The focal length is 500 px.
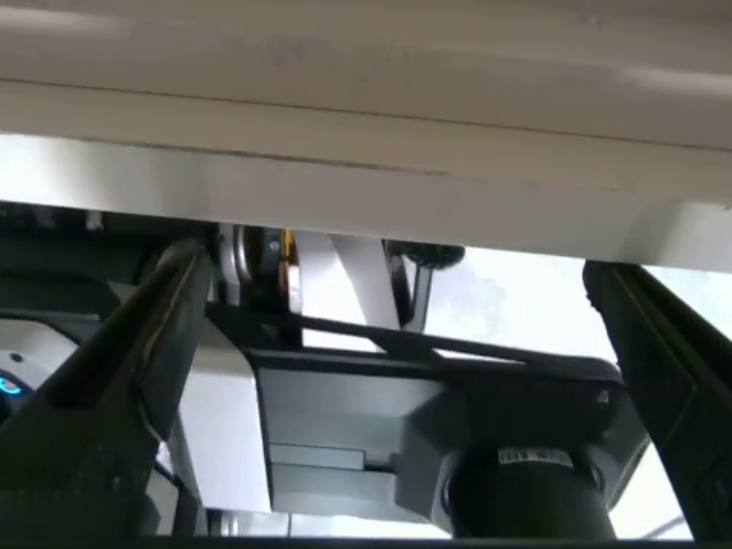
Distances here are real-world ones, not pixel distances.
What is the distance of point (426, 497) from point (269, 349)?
0.437ft

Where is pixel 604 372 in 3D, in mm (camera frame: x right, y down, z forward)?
(134, 55, 280)

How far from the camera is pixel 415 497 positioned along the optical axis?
1.021 ft

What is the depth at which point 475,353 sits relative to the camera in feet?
0.964

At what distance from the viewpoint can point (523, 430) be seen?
0.275 meters

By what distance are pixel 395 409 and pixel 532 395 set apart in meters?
0.077

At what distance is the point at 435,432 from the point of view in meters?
0.286

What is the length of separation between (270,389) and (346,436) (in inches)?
2.20

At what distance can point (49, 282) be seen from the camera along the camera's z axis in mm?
323

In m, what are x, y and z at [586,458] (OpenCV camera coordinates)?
(0.122, 0.102, 0.276)

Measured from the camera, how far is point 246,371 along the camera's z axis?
279mm

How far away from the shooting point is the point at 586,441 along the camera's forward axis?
27.5 centimetres

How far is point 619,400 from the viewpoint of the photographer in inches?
10.81

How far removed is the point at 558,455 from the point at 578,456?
12 mm

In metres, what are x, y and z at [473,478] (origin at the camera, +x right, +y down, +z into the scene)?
(0.059, 0.112, 0.275)

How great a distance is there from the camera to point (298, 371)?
11.00 inches

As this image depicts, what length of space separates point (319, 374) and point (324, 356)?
1.1 centimetres
